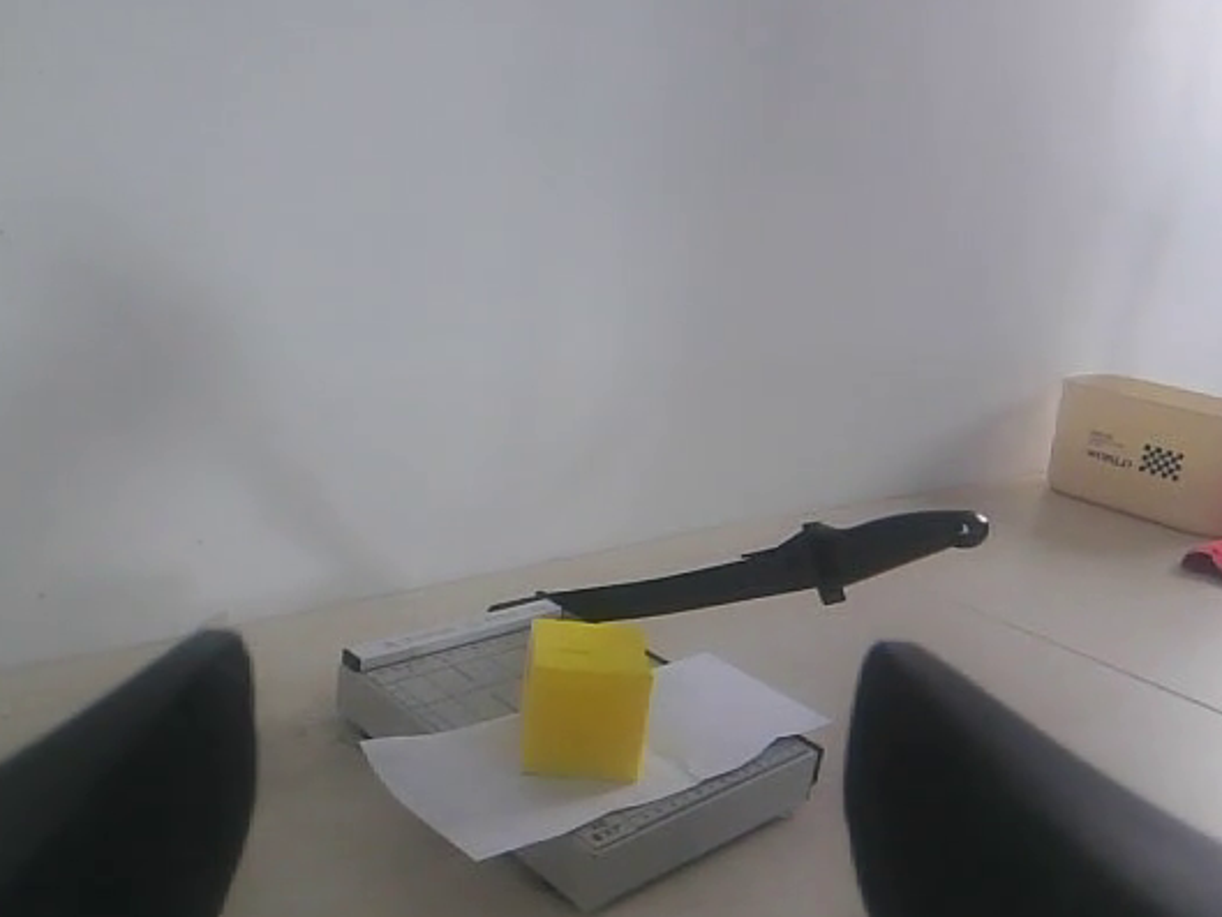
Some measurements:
Question: I'm curious how wide the yellow cube is. Tell me briefly.
Answer: Somewhere near 6.5 cm.

Question: I want to know how far the yellow cube is from the camera. Answer in a sentence.
Answer: I'd estimate 56.4 cm.

Question: Camera-to-paper near [717, 717] range? Answer in a sentence.
Answer: That's 65.8 cm.

